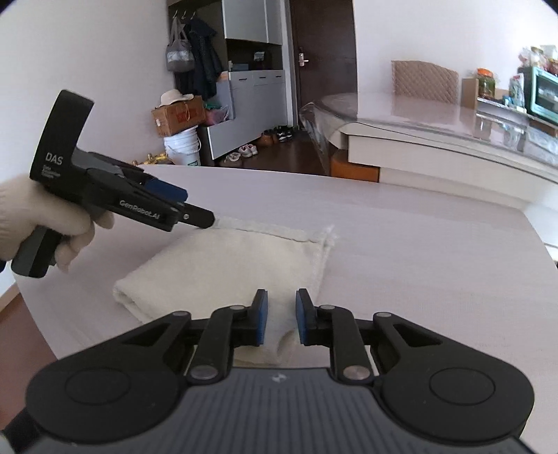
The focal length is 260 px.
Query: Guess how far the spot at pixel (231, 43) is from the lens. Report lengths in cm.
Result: The depth is 212.5 cm.
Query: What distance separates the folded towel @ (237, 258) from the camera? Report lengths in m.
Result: Roughly 0.214 m from the viewpoint.
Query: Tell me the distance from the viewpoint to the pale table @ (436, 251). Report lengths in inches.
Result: 8.6 in from the camera.
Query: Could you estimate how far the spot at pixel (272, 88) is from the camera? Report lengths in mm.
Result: I'd say 2843 mm.
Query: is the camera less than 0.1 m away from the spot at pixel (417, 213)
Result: no
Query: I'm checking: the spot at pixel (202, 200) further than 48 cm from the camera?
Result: no
